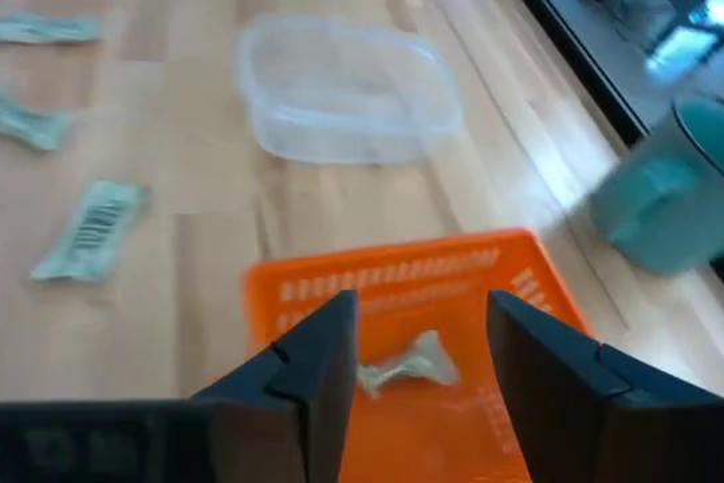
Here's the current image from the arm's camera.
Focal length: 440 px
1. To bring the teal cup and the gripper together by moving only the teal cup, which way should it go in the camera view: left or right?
left
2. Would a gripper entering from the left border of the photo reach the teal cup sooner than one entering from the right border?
no
